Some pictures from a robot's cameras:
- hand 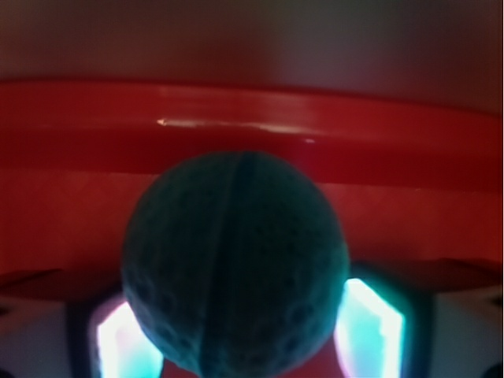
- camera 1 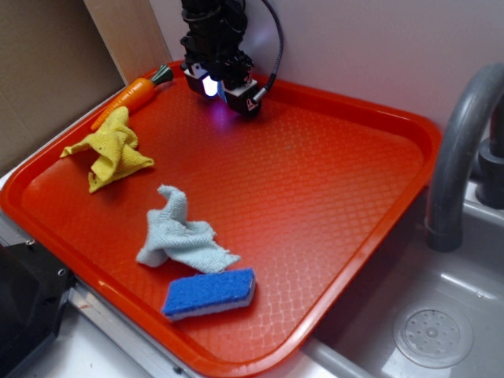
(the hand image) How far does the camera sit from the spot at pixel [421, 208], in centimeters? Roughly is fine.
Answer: It's roughly 8 centimeters from the lens.
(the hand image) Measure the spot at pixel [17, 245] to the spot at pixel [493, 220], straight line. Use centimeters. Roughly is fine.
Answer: Straight line: 16 centimeters.
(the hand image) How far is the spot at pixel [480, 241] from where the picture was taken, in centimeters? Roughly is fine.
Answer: Approximately 9 centimeters.
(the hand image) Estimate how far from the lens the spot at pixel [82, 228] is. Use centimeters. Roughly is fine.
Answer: The spot at pixel [82, 228] sits about 8 centimeters away.
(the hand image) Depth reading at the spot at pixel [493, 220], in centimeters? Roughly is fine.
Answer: About 9 centimeters from the camera.
